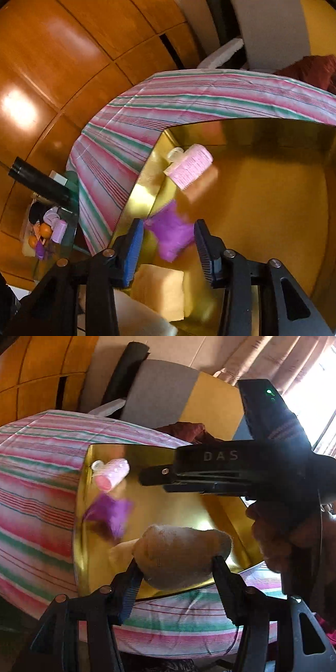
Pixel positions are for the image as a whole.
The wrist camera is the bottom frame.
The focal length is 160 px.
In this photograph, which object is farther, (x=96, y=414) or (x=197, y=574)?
(x=96, y=414)

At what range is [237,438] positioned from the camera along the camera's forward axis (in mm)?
966

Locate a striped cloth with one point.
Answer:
(26, 480)

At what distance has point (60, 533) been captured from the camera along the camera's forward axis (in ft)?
0.60

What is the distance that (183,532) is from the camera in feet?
0.36

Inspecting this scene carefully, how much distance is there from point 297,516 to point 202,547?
0.233ft

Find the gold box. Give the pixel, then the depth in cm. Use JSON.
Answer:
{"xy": [171, 511], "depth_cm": 27.8}

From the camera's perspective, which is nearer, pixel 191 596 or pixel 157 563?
pixel 157 563

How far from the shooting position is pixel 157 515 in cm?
26.3

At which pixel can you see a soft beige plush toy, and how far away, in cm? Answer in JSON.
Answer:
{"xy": [181, 553], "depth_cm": 10.3}

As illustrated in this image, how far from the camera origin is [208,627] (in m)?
0.15

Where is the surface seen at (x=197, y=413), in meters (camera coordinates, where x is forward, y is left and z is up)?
(0.890, -0.180, 0.584)

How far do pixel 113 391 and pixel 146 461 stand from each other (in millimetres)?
919

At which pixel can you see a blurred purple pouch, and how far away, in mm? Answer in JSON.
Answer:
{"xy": [111, 517], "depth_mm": 213}

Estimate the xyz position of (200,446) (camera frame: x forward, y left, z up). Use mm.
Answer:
(88, -19, 34)

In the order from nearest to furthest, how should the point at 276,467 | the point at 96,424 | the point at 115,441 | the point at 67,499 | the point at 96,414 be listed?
the point at 276,467 < the point at 67,499 < the point at 115,441 < the point at 96,424 < the point at 96,414

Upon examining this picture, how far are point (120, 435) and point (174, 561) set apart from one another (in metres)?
0.44

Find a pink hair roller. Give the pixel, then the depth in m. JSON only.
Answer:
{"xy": [111, 475], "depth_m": 0.248}

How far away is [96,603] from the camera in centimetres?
6.3

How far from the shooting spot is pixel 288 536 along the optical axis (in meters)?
0.09

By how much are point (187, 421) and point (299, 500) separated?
3.287ft

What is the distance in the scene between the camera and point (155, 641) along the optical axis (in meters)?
0.13
